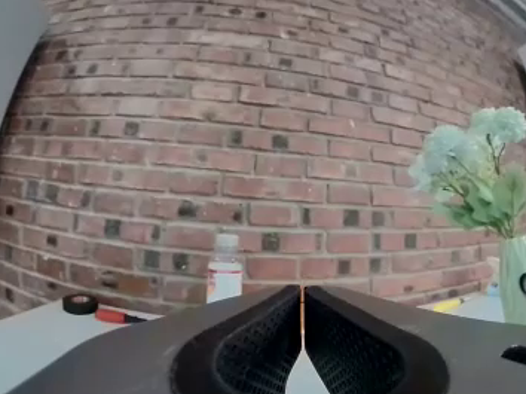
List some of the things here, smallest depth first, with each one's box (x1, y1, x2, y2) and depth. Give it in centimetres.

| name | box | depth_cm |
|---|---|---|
| pale blue artificial flower | [423, 125, 477, 175] | 23.8 |
| clear plastic bottle | [207, 233, 244, 303] | 36.3 |

